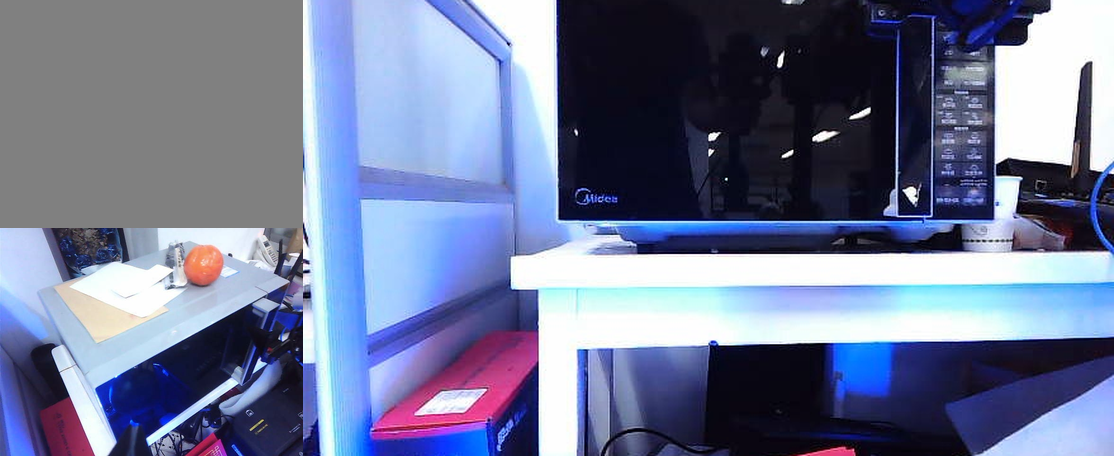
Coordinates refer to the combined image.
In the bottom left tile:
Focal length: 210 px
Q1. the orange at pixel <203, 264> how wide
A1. Approximately 3.0 in.

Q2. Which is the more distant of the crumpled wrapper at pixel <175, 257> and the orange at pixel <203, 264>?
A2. The crumpled wrapper, it's more distant.

